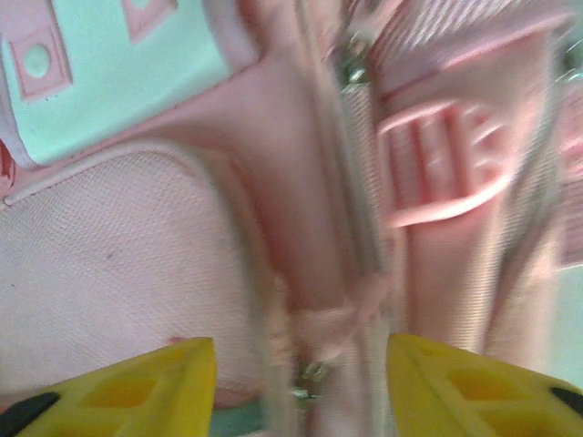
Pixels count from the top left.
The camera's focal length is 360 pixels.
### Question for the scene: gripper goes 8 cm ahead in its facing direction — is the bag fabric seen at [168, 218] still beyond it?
no

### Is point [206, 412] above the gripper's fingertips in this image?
No.

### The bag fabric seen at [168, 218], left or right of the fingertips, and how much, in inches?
Roughly 1.7 in left for the bag fabric seen at [168, 218].

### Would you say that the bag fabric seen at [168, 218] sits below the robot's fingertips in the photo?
No.

